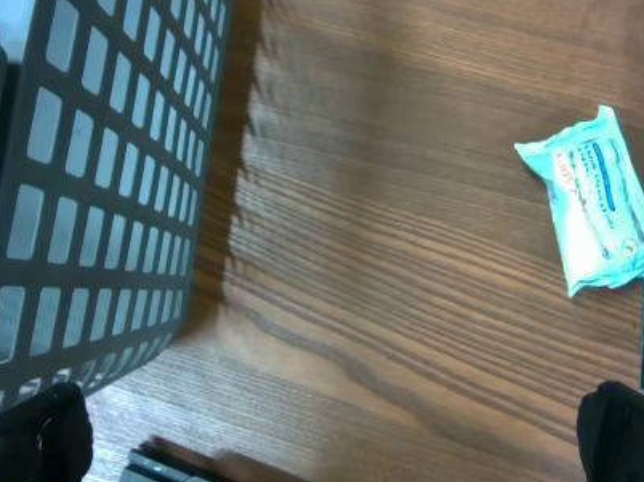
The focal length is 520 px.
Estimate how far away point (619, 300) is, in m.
0.382
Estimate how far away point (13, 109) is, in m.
0.167
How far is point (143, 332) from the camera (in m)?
0.315
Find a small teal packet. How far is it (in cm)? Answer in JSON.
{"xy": [582, 164], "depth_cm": 36.2}
